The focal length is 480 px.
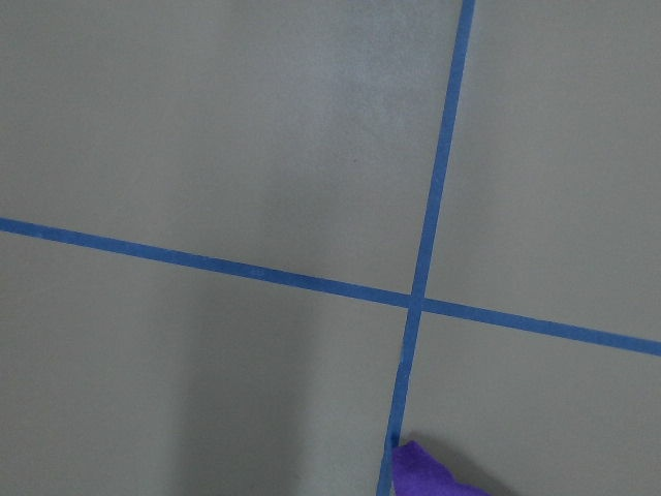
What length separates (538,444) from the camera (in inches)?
13.70

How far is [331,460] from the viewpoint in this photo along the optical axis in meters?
0.35

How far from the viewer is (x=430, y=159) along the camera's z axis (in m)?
0.37

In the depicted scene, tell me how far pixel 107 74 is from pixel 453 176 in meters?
0.28

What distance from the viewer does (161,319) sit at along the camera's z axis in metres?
0.36

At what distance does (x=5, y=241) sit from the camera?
1.184 ft

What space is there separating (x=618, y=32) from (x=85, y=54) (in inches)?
16.48

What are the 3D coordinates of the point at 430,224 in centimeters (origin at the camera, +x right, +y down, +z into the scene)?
(7.5, -1.6, 36.2)

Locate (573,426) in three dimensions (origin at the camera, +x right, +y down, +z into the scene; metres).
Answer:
(0.178, 0.132, 0.349)

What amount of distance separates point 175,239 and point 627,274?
0.34 metres

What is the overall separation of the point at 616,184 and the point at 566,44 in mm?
116

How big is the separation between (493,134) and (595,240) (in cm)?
11.1

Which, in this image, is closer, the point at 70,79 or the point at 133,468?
the point at 133,468

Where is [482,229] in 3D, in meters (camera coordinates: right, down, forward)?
(0.115, -0.012, 0.361)

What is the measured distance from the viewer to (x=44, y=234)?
361mm

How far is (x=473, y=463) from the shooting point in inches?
13.67

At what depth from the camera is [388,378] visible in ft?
1.16

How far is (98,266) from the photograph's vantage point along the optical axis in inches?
14.15

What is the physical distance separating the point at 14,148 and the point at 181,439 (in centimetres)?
25.6
